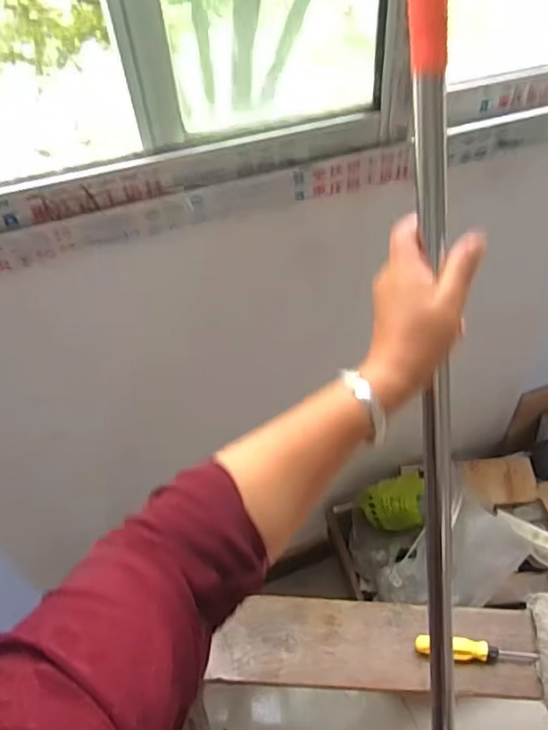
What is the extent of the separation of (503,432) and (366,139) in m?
0.800

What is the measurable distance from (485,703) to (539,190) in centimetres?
97.9

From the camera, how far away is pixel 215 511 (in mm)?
347

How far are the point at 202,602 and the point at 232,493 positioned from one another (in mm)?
64

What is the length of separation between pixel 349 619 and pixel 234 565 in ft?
2.028

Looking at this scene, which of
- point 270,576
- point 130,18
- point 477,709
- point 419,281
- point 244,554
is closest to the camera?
point 244,554

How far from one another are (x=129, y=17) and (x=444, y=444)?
1.605 feet

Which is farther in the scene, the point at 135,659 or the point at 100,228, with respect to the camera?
the point at 100,228

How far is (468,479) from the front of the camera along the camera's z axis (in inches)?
47.45

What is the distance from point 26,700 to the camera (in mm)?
233

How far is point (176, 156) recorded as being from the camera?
720 mm

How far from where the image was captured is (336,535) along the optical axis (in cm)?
125.7

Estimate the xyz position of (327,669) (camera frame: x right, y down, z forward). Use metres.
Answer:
(0.076, 0.446, 0.826)

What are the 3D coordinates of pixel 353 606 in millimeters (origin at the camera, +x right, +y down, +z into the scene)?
(123, 376, 889)

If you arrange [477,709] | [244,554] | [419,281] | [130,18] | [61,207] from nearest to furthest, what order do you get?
[244,554]
[419,281]
[130,18]
[61,207]
[477,709]

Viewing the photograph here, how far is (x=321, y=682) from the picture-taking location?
81.3 cm

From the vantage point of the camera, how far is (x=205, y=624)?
332 mm

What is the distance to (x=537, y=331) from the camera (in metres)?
1.144

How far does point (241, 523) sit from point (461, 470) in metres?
0.945

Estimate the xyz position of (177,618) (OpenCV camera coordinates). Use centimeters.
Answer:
(-4.8, 12.7, 29.4)

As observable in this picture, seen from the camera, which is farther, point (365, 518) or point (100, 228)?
point (365, 518)

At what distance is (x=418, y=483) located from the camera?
1.137 m

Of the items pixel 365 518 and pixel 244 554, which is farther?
pixel 365 518
